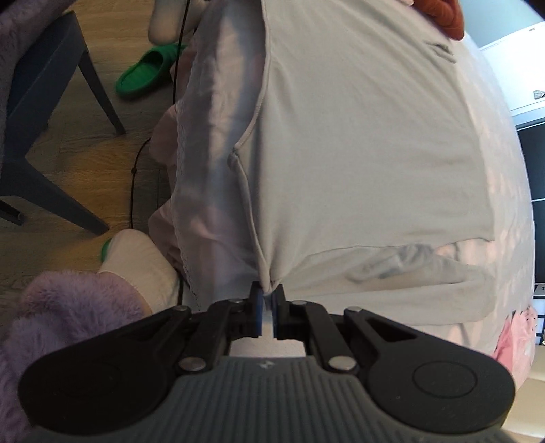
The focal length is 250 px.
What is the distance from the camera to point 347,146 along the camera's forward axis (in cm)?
23.7

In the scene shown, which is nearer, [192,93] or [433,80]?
[192,93]

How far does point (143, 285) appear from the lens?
0.204 m

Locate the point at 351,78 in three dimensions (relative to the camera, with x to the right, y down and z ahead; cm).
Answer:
(9.8, -17.7, 25.4)

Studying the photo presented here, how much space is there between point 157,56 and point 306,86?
2.130 ft

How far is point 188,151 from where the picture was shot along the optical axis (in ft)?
0.783

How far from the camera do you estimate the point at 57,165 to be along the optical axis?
1.668 feet

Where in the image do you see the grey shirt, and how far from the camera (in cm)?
[358,153], 24.2 cm

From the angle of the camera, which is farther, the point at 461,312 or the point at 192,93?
the point at 461,312

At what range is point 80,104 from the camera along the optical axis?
1.766 ft

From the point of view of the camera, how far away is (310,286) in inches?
8.58

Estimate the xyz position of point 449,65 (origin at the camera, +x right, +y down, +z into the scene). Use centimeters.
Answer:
(46.6, -41.7, 42.8)

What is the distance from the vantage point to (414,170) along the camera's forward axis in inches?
11.17

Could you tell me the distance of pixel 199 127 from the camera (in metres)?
0.223

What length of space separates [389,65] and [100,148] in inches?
27.02

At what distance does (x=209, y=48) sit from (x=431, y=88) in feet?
1.282

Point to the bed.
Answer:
(493, 143)

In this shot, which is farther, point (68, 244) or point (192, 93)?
point (68, 244)

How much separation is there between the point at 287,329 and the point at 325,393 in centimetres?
4.5
